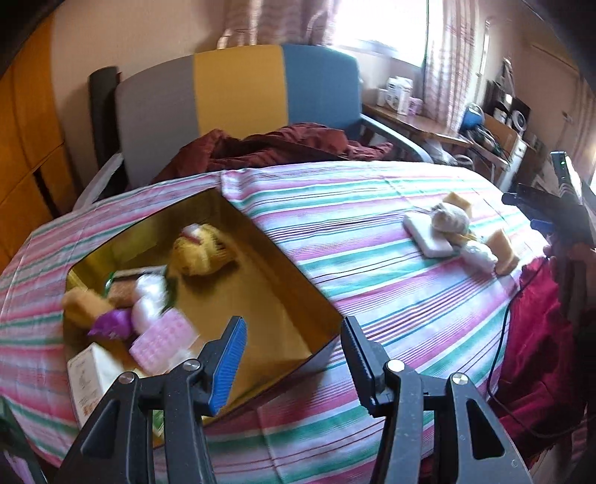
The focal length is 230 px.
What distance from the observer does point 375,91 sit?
43.55 inches

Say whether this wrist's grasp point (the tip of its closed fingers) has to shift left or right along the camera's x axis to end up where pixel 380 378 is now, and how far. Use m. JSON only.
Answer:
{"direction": "right", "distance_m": 0.031}

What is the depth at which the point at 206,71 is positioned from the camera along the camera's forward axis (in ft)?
2.113

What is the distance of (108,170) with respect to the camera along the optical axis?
2.041ft

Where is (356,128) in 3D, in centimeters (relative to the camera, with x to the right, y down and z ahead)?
(30.7, -64.0, 95.2)

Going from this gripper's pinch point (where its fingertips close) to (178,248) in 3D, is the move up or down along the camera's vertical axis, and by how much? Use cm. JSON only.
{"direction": "up", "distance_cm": 4.9}

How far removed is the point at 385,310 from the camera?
0.818 feet

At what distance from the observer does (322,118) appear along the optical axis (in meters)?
0.889

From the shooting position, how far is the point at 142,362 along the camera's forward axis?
0.165m

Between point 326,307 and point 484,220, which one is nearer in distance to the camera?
point 326,307

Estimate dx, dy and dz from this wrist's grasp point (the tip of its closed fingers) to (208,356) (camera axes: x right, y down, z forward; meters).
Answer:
(-0.034, 0.004, -0.048)

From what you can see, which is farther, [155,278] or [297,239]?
[297,239]

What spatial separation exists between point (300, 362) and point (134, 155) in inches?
41.35

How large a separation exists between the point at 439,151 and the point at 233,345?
52.38 inches

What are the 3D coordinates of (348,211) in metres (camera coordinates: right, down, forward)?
(0.094, -0.084, 0.379)

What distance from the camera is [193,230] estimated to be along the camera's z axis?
26.3 centimetres

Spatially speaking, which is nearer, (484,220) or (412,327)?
(412,327)

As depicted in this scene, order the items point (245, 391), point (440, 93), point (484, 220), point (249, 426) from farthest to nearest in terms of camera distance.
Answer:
point (440, 93)
point (484, 220)
point (245, 391)
point (249, 426)

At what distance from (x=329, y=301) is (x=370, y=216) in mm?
235

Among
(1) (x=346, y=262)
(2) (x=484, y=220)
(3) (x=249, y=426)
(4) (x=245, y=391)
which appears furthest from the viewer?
(2) (x=484, y=220)

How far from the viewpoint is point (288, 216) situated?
0.361m

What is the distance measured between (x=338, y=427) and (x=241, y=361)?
11.5 cm

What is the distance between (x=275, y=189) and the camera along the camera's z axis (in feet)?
1.360

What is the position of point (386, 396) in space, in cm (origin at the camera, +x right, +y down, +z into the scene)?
(3.2, 4.7, 6.5)

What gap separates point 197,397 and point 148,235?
310mm

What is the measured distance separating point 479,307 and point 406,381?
297 mm

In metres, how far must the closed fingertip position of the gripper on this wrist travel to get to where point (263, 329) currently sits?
0.117
